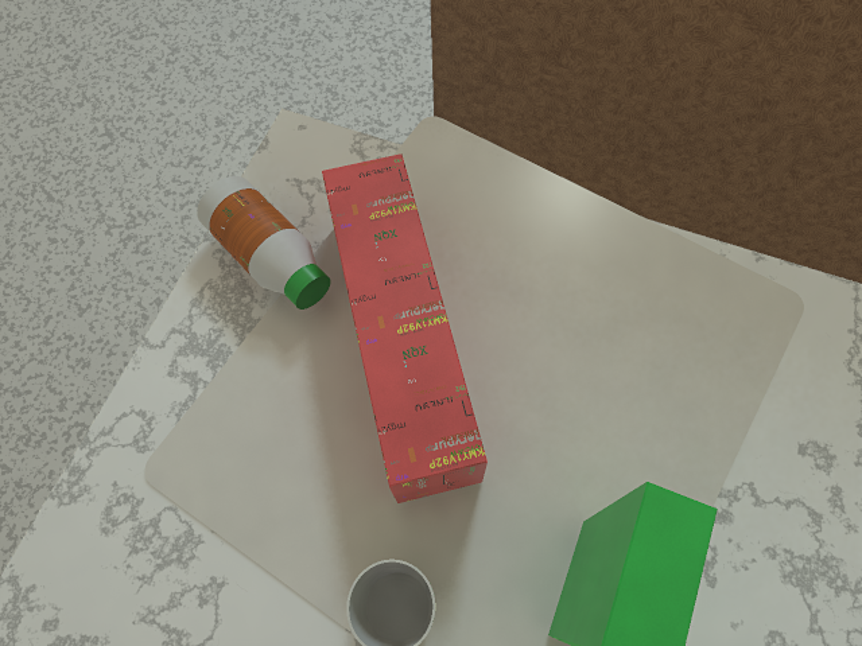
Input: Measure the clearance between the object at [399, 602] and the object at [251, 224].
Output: 0.18 m
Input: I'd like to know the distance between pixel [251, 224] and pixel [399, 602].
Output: 0.26 m
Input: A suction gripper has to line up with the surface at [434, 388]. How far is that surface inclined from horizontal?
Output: 0°
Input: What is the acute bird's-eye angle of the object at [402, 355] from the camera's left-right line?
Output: 76°
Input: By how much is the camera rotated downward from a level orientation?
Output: 67°
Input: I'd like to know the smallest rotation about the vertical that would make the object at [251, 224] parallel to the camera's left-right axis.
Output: 47°
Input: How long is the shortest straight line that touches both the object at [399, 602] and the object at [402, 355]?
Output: 0.04 m
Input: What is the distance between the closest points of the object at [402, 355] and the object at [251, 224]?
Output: 0.01 m
